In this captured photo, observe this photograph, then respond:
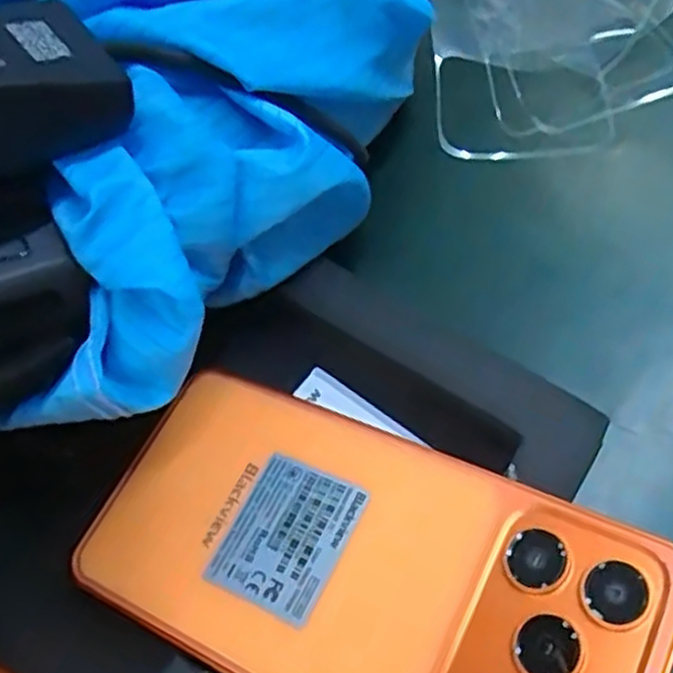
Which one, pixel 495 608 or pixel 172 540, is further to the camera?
pixel 172 540

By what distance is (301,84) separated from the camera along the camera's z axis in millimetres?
225

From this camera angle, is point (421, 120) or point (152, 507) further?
point (421, 120)

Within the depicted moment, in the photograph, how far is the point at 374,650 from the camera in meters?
0.188

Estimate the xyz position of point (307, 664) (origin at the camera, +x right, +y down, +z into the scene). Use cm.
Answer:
(-0.7, 8.5, 19.2)

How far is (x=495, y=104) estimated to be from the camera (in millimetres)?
303

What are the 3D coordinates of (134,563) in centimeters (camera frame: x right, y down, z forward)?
(-5.8, 6.6, 22.3)

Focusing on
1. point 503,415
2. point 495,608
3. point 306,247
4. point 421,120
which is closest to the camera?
point 495,608

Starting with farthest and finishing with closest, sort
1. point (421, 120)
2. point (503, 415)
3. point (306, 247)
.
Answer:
point (421, 120) → point (306, 247) → point (503, 415)

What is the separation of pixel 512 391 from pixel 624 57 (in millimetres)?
176

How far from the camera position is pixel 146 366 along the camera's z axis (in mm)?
201

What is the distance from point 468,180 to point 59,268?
0.533 feet

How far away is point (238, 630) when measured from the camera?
0.666ft

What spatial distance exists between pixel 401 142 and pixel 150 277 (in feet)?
0.471

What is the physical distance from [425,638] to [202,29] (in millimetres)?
173

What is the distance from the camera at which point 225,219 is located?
21.2 cm

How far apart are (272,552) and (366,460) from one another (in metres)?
0.037

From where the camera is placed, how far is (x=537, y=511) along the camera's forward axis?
0.626ft

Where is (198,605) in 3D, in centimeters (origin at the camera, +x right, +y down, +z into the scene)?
(-3.7, 7.4, 21.0)

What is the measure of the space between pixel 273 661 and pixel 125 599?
0.050 m

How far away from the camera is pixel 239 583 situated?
0.209m

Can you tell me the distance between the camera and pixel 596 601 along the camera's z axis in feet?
0.567

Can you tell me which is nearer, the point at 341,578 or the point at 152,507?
the point at 341,578
